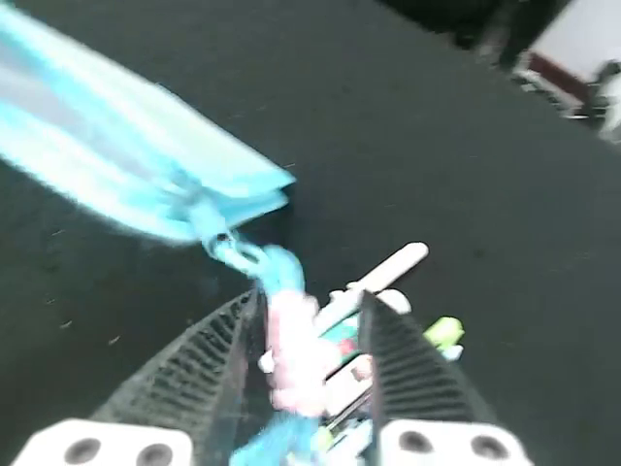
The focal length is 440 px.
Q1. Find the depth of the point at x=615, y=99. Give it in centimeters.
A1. 120.3cm

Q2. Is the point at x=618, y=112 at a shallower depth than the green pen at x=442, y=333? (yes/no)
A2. no

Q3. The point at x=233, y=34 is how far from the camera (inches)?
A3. 14.2in

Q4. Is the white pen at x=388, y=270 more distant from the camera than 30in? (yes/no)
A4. no

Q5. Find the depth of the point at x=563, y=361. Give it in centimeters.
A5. 30.7cm

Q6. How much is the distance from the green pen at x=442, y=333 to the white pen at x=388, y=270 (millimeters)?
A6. 54mm

